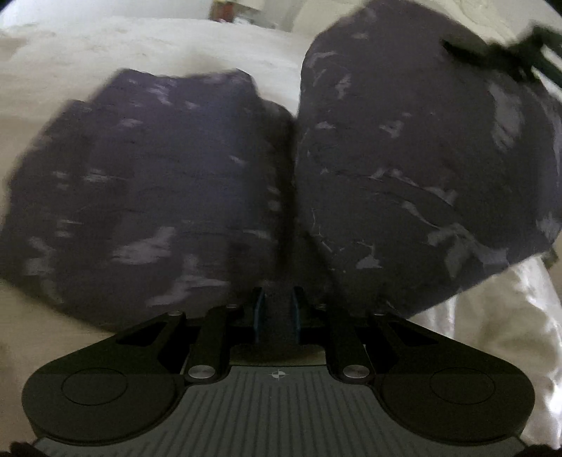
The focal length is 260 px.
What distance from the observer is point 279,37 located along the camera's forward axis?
90.8 centimetres

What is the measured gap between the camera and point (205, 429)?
41 mm

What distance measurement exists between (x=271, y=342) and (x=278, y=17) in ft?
6.23

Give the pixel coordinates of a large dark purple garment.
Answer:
[386,169]

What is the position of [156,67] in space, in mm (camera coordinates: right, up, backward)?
(-209, 285, -342)

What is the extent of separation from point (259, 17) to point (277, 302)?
1.92 metres

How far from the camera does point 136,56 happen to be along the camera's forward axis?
1.122 ft

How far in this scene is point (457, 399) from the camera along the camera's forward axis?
0.138 ft

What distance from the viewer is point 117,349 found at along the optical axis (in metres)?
0.06

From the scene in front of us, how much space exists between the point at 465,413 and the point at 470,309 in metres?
0.31

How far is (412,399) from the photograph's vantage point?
0.152ft

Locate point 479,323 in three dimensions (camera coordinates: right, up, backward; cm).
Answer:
(25.4, -11.1, -24.7)

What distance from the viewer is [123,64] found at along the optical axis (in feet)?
1.00

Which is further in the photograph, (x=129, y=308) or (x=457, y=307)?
(x=457, y=307)

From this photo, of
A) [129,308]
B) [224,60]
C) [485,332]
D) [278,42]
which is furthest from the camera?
[278,42]

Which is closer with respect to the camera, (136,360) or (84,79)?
(136,360)

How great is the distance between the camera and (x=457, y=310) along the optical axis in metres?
0.25

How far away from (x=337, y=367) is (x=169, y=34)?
2.440 ft
